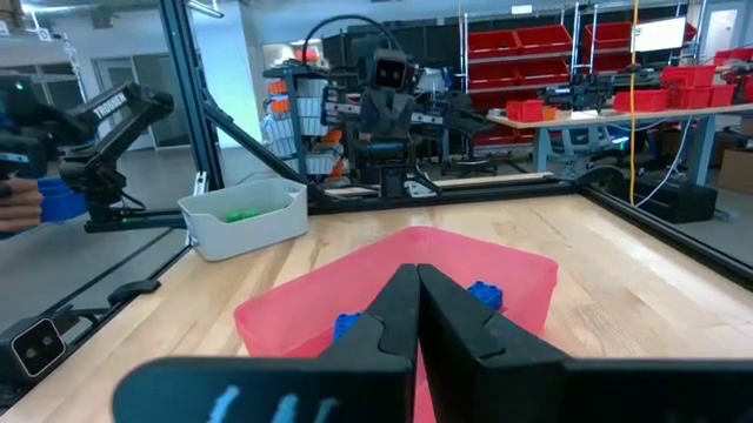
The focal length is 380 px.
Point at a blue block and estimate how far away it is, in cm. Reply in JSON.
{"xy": [490, 291], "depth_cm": 39.7}
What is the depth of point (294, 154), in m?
2.92
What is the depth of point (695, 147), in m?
2.73
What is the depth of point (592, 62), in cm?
401.4
